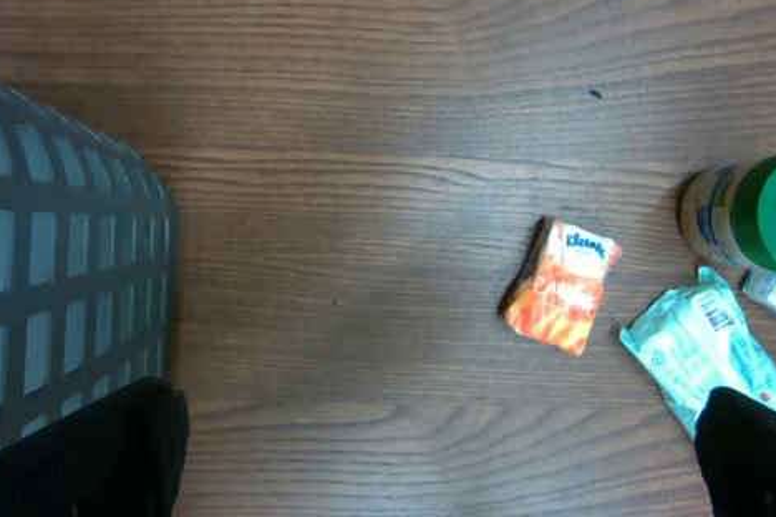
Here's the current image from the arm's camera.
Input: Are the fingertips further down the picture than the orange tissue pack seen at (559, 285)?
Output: yes
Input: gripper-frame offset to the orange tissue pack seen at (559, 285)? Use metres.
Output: 0.074 metres right, 0.107 metres down, 0.205 metres forward
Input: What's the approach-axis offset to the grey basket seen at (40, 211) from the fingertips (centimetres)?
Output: 10.2 centimetres
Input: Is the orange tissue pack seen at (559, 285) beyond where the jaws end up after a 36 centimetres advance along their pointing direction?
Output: no
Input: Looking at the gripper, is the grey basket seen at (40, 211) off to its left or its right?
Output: left
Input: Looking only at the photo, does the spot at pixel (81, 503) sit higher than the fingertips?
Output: no
